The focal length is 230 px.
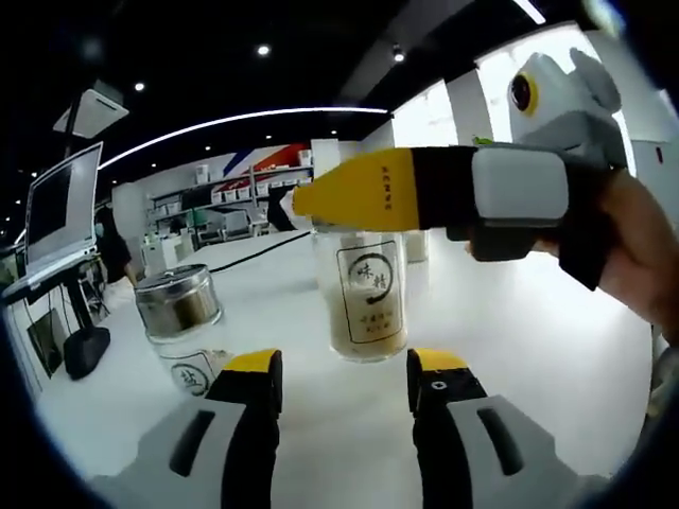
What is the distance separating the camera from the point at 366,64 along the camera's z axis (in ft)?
7.184

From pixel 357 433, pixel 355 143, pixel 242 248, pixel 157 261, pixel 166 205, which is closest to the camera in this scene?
pixel 357 433

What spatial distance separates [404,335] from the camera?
108 mm

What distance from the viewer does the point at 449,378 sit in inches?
2.92

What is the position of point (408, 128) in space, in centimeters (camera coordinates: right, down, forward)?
(112.2, -225.7, 349.5)

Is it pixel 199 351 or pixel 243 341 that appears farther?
pixel 243 341

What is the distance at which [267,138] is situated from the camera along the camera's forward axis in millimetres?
4443

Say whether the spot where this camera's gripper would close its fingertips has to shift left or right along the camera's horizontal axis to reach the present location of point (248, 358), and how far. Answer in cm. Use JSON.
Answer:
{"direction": "left", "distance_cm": 4.5}

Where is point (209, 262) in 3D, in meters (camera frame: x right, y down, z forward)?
(-0.387, 0.026, 0.541)

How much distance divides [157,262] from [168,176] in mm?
2921

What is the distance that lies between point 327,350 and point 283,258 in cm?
36.6

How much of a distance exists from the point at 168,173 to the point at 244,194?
2151 mm

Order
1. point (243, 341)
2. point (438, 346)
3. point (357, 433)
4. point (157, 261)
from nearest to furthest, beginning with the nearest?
point (357, 433)
point (438, 346)
point (243, 341)
point (157, 261)

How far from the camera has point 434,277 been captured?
28.7 centimetres

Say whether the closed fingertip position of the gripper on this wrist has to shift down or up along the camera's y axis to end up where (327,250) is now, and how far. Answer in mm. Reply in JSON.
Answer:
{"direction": "up", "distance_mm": 51}

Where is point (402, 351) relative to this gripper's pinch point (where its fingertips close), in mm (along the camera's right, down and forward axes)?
(44, 23, 27)

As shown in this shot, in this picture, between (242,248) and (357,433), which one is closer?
(357,433)

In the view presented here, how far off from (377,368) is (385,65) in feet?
11.201

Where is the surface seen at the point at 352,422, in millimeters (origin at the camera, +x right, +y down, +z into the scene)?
(3, 90, 94)

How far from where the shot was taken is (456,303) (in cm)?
20.6

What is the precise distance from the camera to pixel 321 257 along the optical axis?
0.100 m

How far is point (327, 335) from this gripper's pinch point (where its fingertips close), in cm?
6.5

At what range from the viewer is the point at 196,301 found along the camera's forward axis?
0.081 meters

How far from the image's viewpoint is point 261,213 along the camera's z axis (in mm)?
4520

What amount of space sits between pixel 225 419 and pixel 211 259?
2.149ft

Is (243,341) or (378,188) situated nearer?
(378,188)

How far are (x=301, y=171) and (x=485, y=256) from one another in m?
5.152
